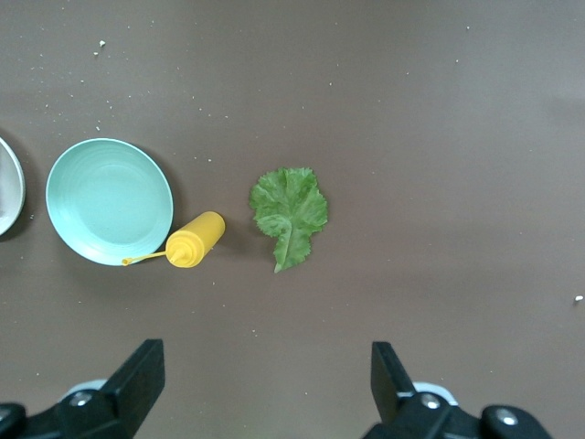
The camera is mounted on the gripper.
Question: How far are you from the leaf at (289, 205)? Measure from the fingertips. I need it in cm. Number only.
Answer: 39.3

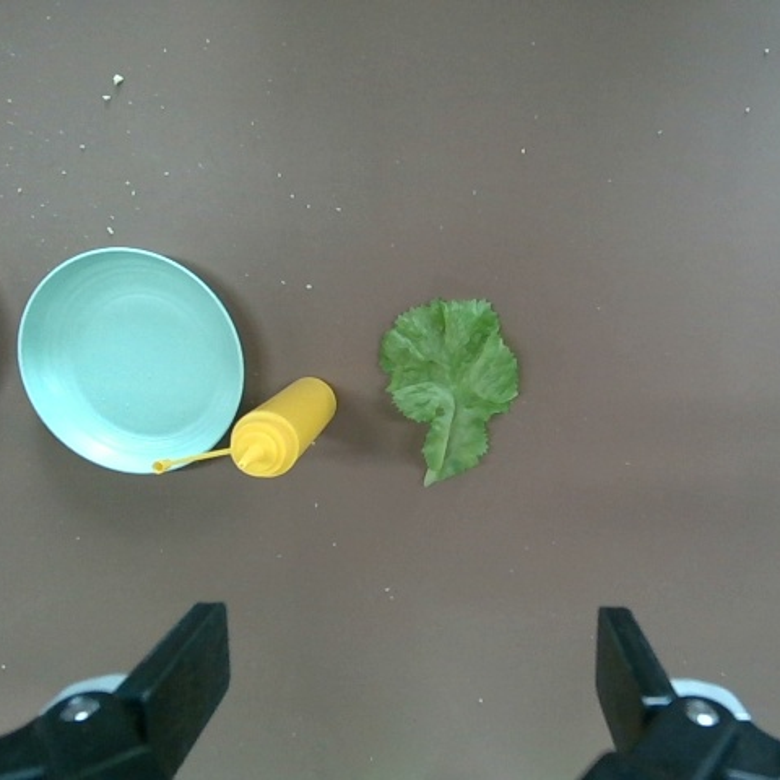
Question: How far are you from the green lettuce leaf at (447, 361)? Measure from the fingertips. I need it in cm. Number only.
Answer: 39.3

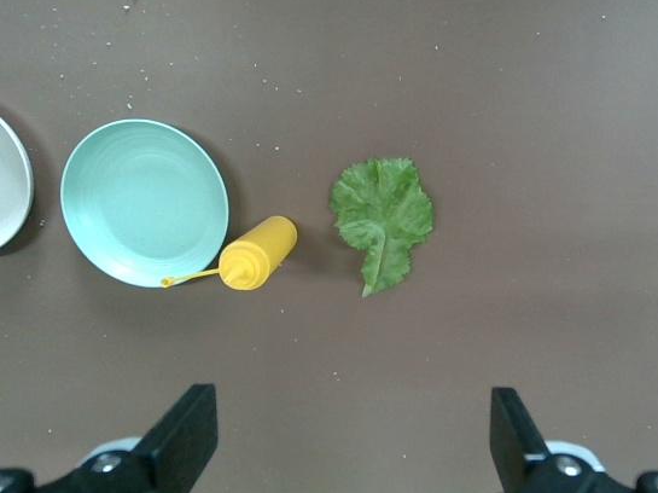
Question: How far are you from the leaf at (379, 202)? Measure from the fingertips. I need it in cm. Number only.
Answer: 39.2

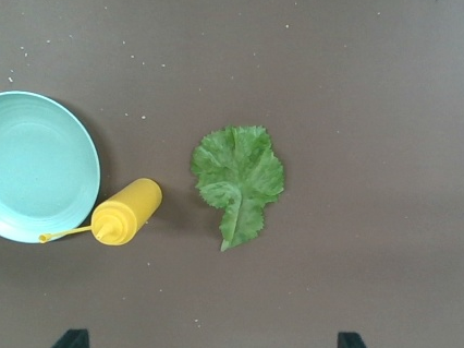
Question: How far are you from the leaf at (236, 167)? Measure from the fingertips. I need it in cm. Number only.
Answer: 39.3

